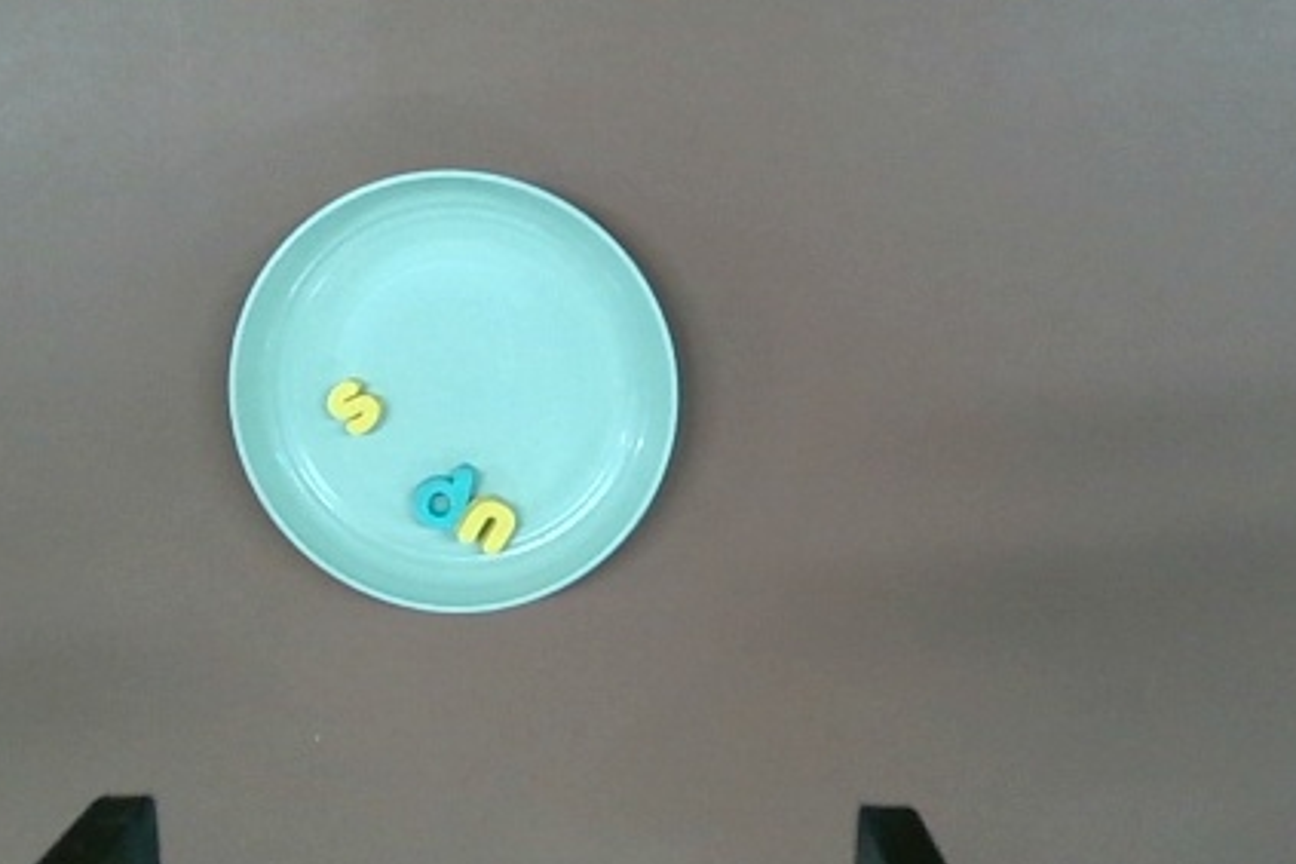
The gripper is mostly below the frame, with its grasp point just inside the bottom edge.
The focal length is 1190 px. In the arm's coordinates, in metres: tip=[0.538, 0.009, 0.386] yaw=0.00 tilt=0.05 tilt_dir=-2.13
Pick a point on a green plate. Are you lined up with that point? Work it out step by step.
Green plate: at (528, 274)
Going straight down, the gripper lands at: (586, 397)
Offset right in the picture: about -0.025 m
Offset up in the picture: about 0.057 m
Picture right, in the arm's axes = (cos(yaw), sin(yaw)) = (cos(0.00), sin(0.00)) = (1.000, 0.000)
Picture up, in the arm's axes = (-sin(yaw), cos(yaw)) = (0.000, 1.000)
Move = offset right * picture right + offset up * picture up = -0.025 * (1.000, 0.000) + 0.057 * (0.000, 1.000) = (-0.025, 0.057) m
Goal = tip + move = (0.538, 0.009) + (-0.025, 0.057) = (0.513, 0.066) m
Distance to move = sqrt((-0.025)^2 + 0.057^2) = 0.062 m
Lined up (within 0.02 m)? 0.062 >= 0.02, so no
